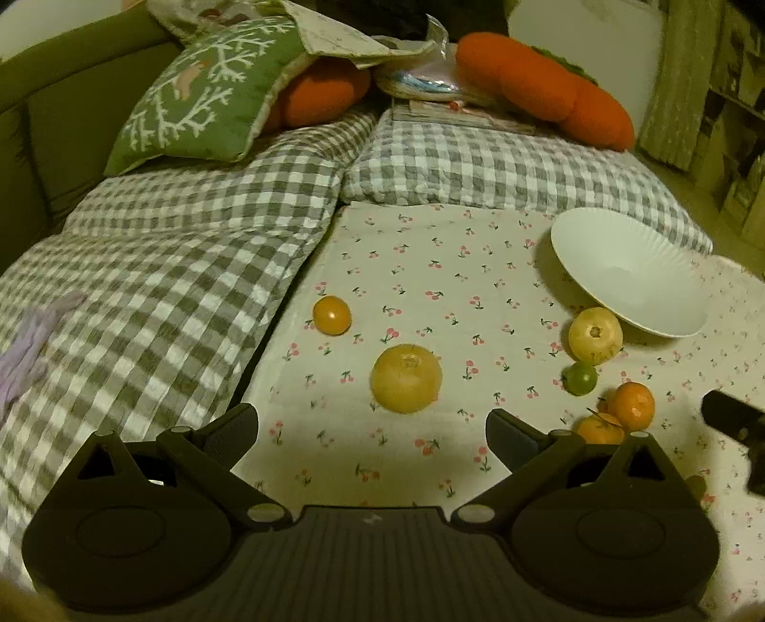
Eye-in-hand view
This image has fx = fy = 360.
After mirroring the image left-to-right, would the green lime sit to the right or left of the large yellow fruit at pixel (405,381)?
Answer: Left
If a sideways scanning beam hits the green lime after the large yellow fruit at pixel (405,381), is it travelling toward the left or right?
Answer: Right
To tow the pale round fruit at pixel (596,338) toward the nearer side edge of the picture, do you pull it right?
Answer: Yes
